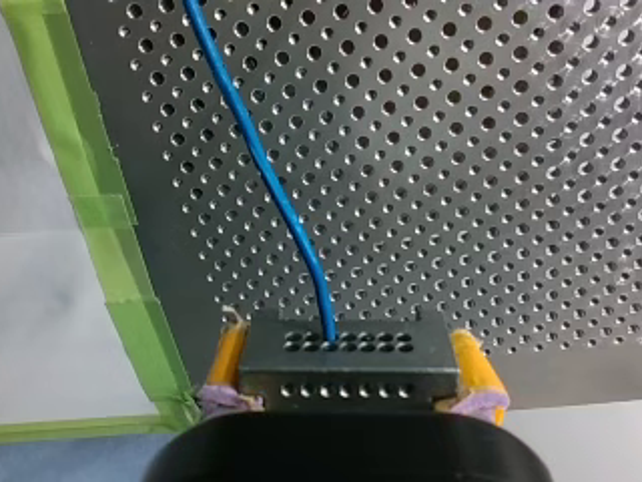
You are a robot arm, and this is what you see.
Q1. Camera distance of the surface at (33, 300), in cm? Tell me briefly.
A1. Roughly 49.2 centimetres from the viewpoint.

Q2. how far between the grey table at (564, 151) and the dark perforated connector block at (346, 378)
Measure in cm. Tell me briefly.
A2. 32.4 centimetres

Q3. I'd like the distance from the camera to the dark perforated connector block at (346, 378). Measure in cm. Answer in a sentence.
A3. It's about 11.4 centimetres away.

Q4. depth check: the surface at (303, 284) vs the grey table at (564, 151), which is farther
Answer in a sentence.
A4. It would be the surface at (303, 284).

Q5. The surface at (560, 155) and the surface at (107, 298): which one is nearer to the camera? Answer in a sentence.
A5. The surface at (560, 155) is nearer the lens.

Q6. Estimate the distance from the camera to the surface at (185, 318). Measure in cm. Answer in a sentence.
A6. I'd say 48.5 centimetres.

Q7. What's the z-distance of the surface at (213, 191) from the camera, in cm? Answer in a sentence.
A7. The camera is 42.3 centimetres from the surface at (213, 191).

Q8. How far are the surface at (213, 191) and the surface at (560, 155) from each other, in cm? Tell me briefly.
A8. Around 23.3 centimetres.

